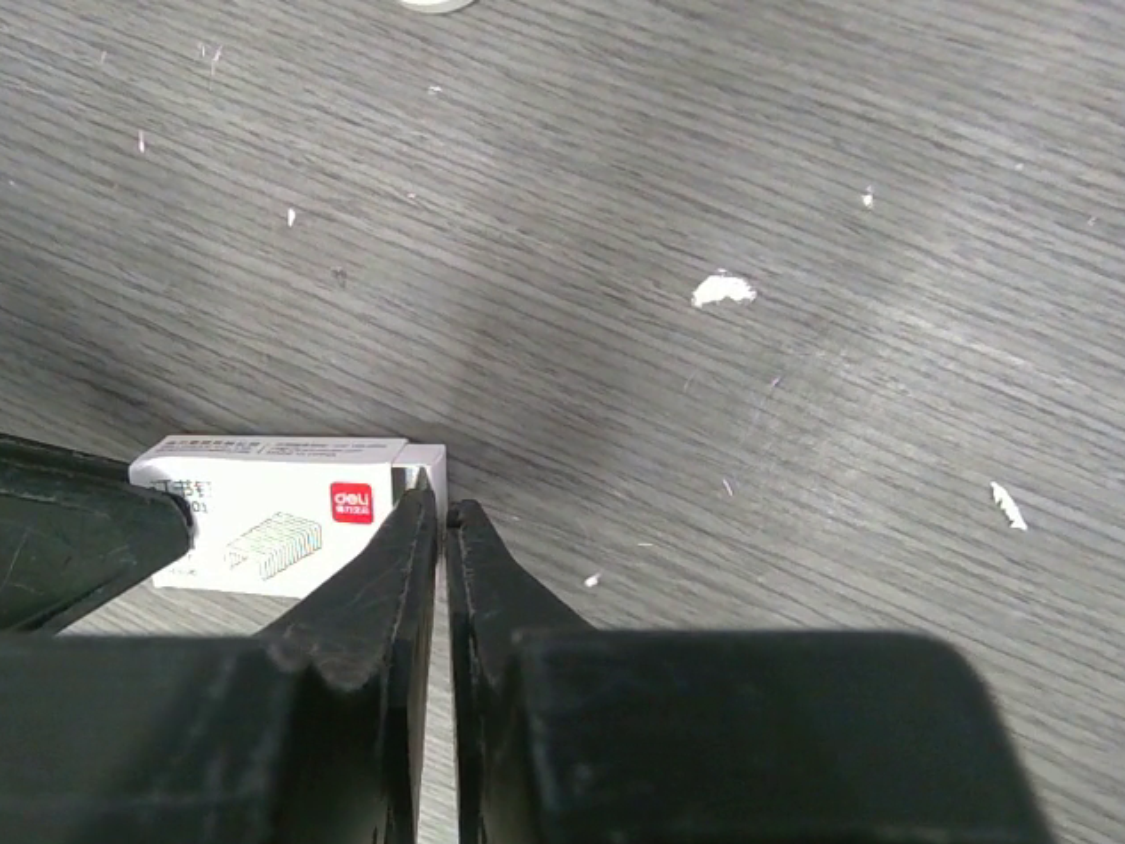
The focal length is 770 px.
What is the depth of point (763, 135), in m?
0.129
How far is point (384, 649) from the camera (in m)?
0.076
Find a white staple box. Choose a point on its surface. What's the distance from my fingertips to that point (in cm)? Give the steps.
Where the fingertips would meet: at (438, 516), depth ~ 14.9 cm
White staple box: at (290, 498), depth ~ 15.0 cm
Ahead = object depth - fingertip depth = 15.0 - 14.9 = 0.1 cm
Right of the fingertips ~ -2.9 cm
Down from the fingertips ~ -0.3 cm
Straight-line distance = sqrt(ahead**2 + right**2 + down**2) = sqrt(0.1**2 + (-2.9)**2 + (-0.3)**2) = 2.9 cm
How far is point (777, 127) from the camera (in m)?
0.129
